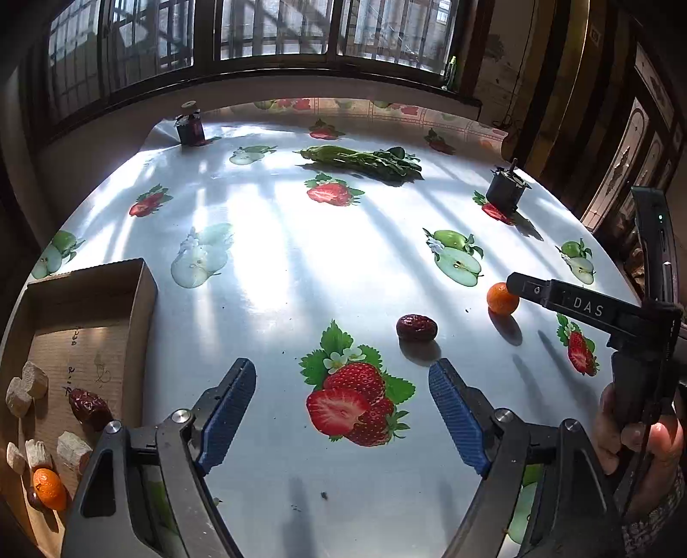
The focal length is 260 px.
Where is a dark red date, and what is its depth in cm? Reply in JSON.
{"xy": [416, 328], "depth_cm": 18.8}
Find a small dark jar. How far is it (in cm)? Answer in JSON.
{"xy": [190, 124], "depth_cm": 40.6}
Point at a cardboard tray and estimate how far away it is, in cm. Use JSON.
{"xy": [144, 291], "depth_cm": 17.4}
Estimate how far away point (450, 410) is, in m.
0.088
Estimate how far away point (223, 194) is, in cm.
30.8
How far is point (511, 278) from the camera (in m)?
0.188
